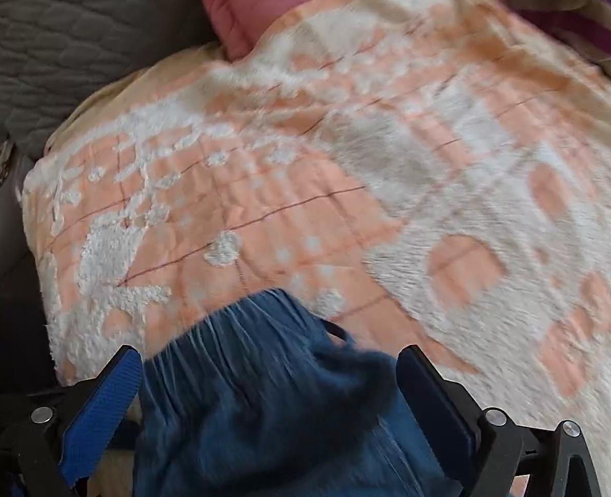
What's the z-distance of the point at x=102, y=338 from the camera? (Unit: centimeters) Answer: 16.5
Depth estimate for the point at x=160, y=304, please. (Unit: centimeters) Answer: 17.7
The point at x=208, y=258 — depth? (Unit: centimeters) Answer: 19.0
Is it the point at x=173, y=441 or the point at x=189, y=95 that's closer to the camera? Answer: point at x=173, y=441
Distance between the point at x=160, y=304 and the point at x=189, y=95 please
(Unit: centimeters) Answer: 23.3
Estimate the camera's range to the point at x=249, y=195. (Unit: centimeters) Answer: 21.3
